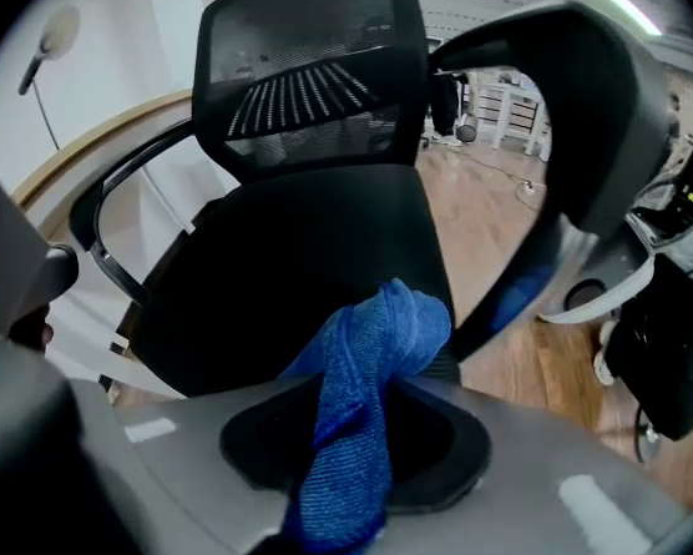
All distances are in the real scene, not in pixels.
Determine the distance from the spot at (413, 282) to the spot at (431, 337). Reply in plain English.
The distance separating the spot at (413, 282) and the spot at (431, 337) is roughly 9.4 centimetres.
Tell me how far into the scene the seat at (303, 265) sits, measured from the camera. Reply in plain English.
Looking through the camera, the seat at (303, 265) is about 23.6 centimetres away.
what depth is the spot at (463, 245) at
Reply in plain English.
The depth of the spot at (463, 245) is 79.9 centimetres.
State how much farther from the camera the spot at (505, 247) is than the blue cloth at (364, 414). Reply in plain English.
Depth-wise, the spot at (505, 247) exceeds the blue cloth at (364, 414) by 66.2 centimetres.
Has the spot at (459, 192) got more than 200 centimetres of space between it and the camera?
nope
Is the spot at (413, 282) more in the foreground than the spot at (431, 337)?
nope
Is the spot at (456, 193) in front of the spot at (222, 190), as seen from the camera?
yep
